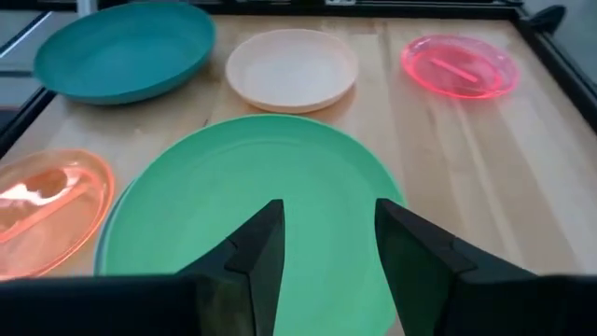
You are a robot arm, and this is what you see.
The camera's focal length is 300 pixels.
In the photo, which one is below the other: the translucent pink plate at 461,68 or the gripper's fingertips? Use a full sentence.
In the photo, the gripper's fingertips are below the translucent pink plate at 461,68.
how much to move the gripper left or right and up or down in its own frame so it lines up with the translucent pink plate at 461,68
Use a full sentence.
To center the translucent pink plate at 461,68 on the tool axis, the gripper moves 23.1 centimetres to the right and 3.9 centimetres up.
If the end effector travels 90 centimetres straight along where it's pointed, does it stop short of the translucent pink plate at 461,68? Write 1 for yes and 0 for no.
0
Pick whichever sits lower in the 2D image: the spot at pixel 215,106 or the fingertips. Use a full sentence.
The fingertips are lower in the 2D image.
